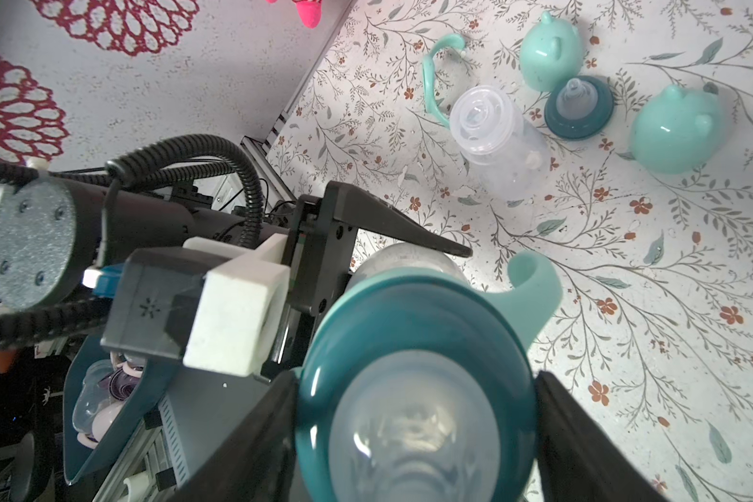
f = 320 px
Q1. Is the fingertip distance to the loose collar located at 580,109 shorter than 700 mm?
A) Yes
B) No
A1. A)

Q2. What is the forward (approach-axis) distance from the jaw tips to the loose handle?
A) 361 mm
B) 199 mm
A2. A)

Q3. Say whether the loose handle is left of the gripper.
A) No
B) Yes
A3. A)

Q4. What two moves in the plane at right angles to the fingers would put the TCP in line with the dark teal nipple collar located at 408,320?
A) left 3 mm and down 29 mm
B) left 3 mm and up 29 mm
A4. B)

Q5. In the end effector frame, what up/down move lines me up with the loose handle?
A) up 52 mm
B) down 52 mm
A5. A)

